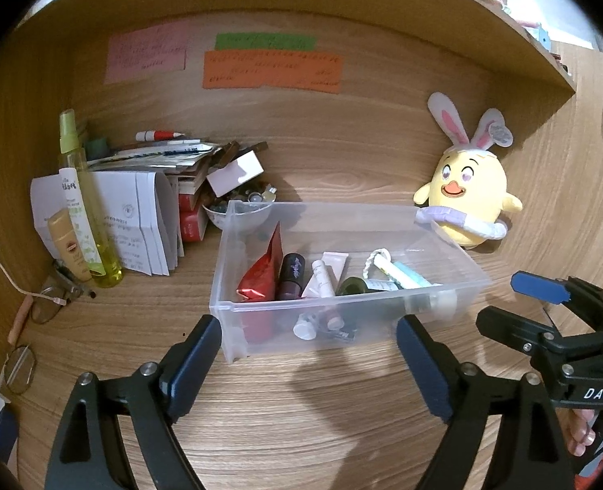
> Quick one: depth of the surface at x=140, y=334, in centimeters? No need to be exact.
20 centimeters.
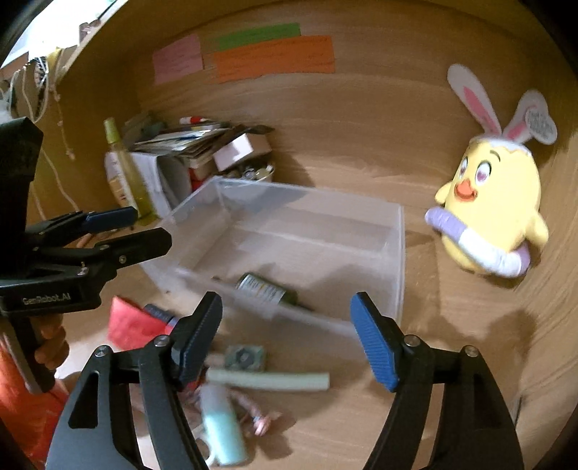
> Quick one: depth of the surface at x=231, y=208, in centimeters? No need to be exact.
33 centimeters.
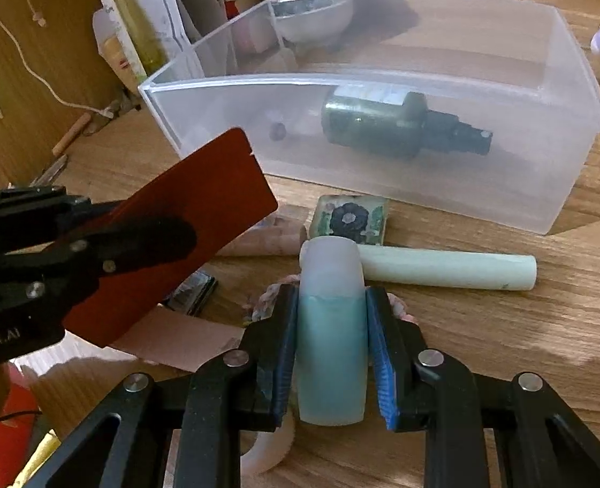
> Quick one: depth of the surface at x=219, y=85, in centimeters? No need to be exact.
16 centimeters.
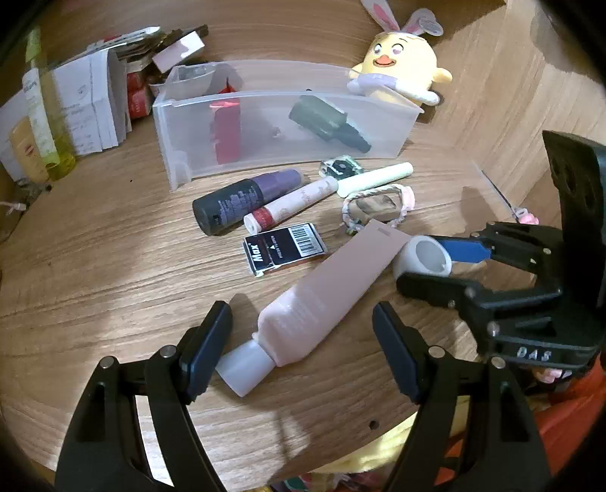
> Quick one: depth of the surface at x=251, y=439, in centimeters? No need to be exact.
8 centimeters.
